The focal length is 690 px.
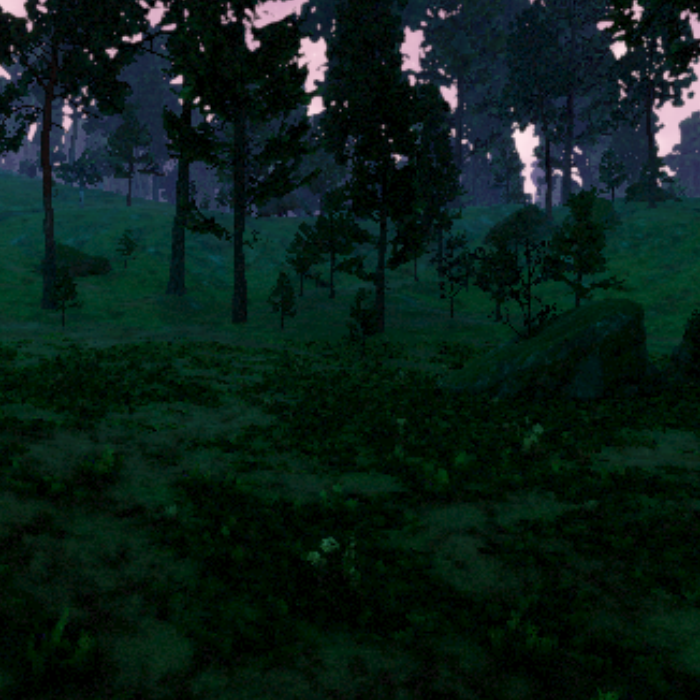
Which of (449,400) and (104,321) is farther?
(104,321)

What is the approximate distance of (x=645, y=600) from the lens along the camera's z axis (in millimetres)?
8387

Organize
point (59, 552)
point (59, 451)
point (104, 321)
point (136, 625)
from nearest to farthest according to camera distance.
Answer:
point (136, 625) < point (59, 552) < point (59, 451) < point (104, 321)

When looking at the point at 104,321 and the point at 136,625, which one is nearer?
the point at 136,625

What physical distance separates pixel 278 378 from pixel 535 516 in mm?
17805

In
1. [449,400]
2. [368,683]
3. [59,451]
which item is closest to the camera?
[368,683]

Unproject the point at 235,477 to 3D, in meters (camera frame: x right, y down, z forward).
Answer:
(-2.01, 2.14, 11.78)

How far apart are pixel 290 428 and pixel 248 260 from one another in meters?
55.8

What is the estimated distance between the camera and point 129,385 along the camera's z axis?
2222cm

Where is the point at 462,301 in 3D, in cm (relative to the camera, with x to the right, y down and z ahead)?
(877, -410, 5652)

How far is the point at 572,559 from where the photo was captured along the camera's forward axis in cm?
934

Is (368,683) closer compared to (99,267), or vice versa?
(368,683)

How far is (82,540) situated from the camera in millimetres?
8496

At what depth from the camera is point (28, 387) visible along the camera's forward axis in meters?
21.4

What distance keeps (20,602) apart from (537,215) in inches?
2848

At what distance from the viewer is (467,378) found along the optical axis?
24.1m

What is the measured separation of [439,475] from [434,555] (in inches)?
111

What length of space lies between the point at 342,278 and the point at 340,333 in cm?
3014

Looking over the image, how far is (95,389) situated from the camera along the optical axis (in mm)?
21538

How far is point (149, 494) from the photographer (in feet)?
36.0

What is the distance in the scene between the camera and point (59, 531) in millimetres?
8383

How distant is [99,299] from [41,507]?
41.9 metres

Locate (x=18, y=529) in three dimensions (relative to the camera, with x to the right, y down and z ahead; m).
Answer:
(-3.93, 2.10, 7.89)
